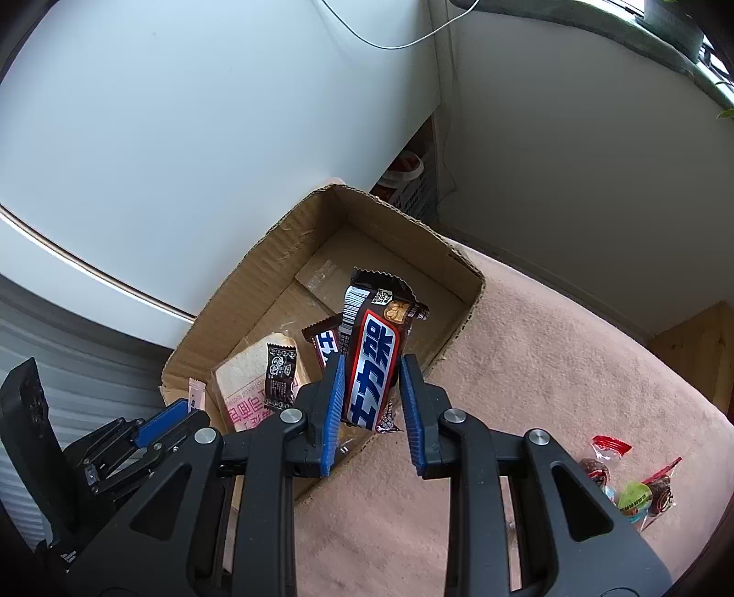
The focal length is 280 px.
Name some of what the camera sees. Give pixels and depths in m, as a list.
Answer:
- open cardboard box [257,275]: 0.245 m
- small black sachet [280,374]: 0.191 m
- brown chocolate bar [323,342]: 0.227 m
- pink cloth [527,358]: 0.204 m
- wrapped bread slice [247,381]: 0.213 m

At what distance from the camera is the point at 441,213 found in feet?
3.061

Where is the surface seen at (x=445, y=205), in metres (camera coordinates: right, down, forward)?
(0.251, -0.280, 0.875)

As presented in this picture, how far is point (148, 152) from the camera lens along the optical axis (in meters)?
0.156

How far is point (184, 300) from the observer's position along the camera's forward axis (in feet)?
0.835

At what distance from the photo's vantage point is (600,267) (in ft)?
2.057

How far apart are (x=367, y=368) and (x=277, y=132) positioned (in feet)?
0.882

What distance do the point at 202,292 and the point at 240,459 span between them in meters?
0.262

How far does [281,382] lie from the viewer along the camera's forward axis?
188mm

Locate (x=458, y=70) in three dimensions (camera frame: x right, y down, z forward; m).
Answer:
(0.181, -0.441, 0.418)

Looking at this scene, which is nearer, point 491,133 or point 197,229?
point 197,229

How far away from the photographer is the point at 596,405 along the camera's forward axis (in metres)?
0.171

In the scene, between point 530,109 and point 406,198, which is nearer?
point 530,109

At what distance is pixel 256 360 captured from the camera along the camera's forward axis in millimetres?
220

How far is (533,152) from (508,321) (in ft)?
1.620

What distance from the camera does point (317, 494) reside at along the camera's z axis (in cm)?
20.0

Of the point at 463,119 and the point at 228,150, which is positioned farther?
the point at 463,119

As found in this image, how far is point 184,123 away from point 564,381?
38.8 centimetres
